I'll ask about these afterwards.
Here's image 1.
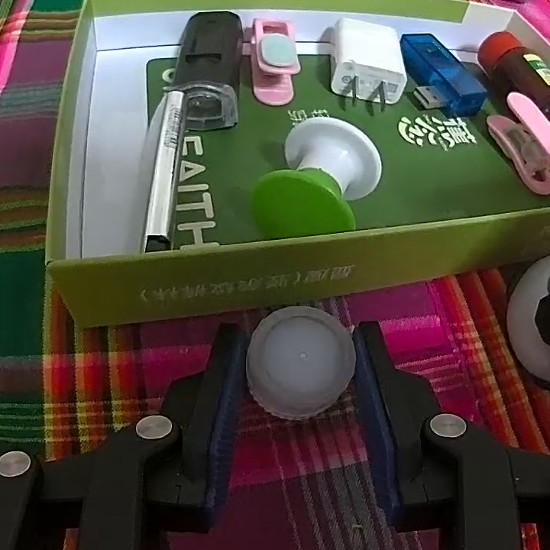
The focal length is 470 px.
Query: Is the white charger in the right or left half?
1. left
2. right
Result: 2. right
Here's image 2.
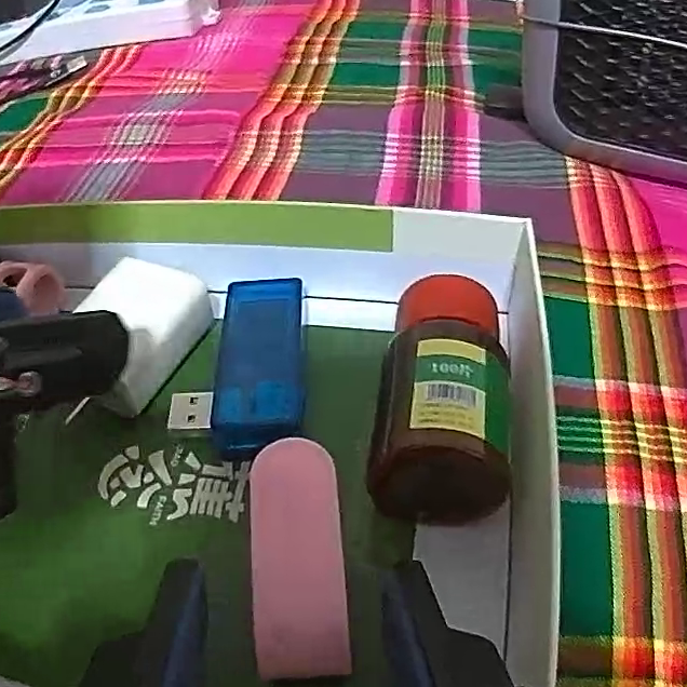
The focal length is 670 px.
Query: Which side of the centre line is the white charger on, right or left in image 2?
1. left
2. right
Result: 1. left
